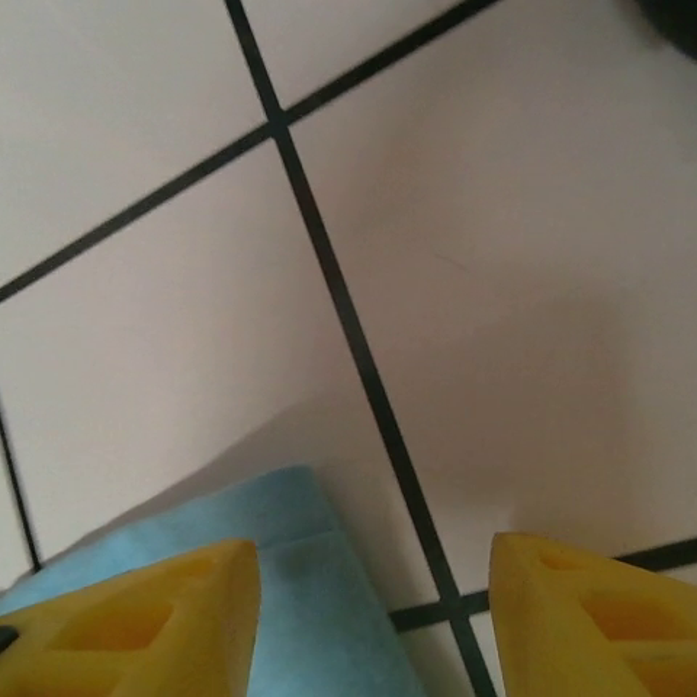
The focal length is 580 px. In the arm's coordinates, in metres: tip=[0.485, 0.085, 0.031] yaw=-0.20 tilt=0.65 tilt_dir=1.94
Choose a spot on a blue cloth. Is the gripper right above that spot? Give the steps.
Blue cloth: at (325, 635)
Going straight down, the gripper lands at: (401, 544)
Offset right in the picture ≈ -0.015 m
Offset up in the picture ≈ -0.018 m
Picture right, in the arm's axes = (cos(yaw), sin(yaw)) = (cos(-0.20), sin(-0.20)) = (0.980, -0.199)
Picture up, in the arm's axes = (-sin(yaw), cos(yaw)) = (0.199, 0.980)
Move = offset right * picture right + offset up * picture up = -0.015 * (0.980, -0.199) + (-0.018) * (0.199, 0.980) = (-0.018, -0.015) m
Goal = tip + move = (0.485, 0.085) + (-0.018, -0.015) = (0.467, 0.070) m
Length of the move = sqrt((-0.018)^2 + (-0.015)^2) = 0.023 m
Lined up (within 0.02 m)? 0.023 >= 0.02, so no
